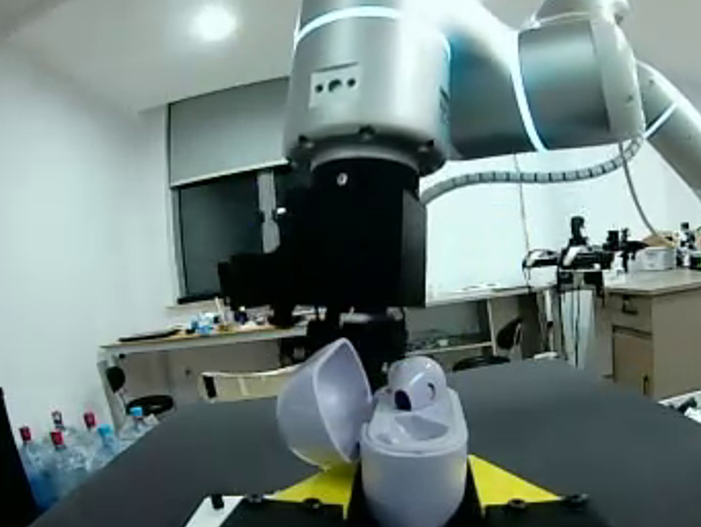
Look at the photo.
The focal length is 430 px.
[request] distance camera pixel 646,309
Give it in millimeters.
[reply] About 1497mm
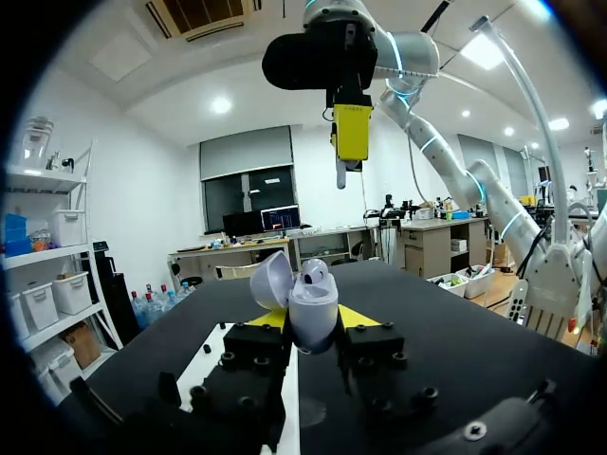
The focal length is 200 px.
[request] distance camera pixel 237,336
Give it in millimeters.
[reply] About 72mm
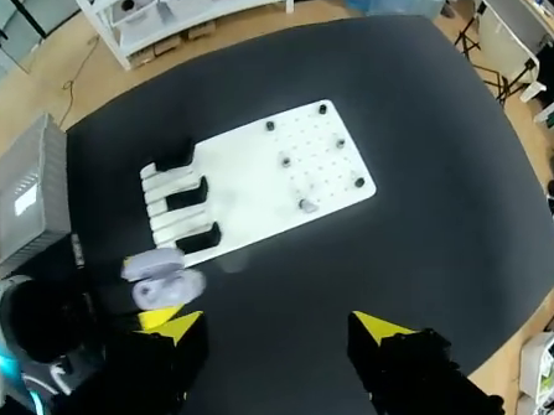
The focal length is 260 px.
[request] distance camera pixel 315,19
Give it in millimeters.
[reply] About 1393mm
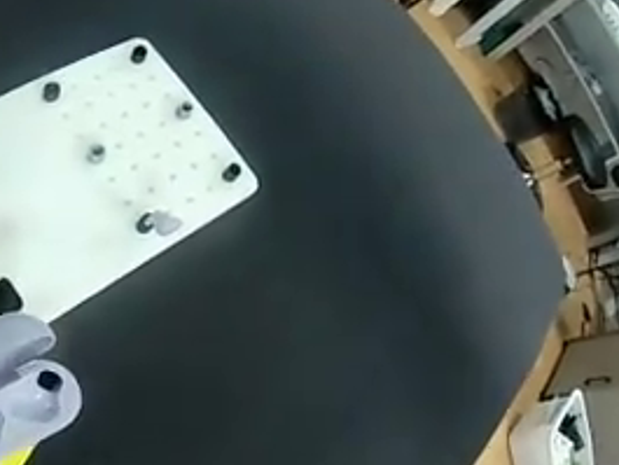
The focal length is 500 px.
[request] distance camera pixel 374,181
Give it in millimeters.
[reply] About 456mm
